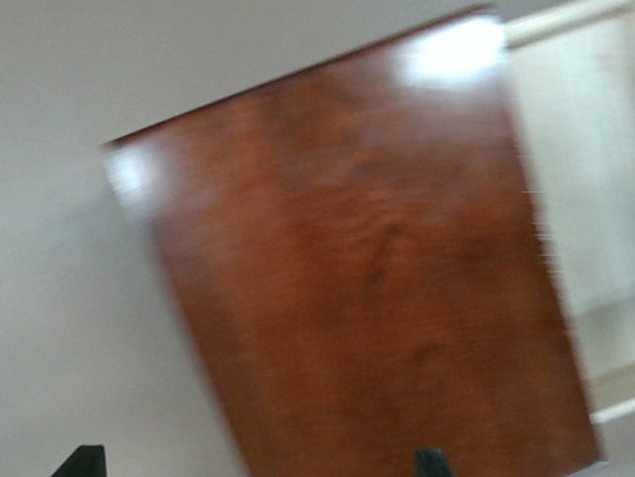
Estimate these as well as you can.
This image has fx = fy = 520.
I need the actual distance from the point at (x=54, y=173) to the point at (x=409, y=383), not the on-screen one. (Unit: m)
Just about 0.416 m.
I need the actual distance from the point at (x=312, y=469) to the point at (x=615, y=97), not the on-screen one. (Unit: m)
Just about 0.398 m.
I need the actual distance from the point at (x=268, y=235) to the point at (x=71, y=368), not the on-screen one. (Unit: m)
Just about 0.357 m.
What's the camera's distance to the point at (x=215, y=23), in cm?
Maybe 53.2 cm.
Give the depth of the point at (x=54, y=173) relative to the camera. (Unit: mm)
I'd say 536 mm.
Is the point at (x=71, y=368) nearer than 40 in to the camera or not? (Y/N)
Y
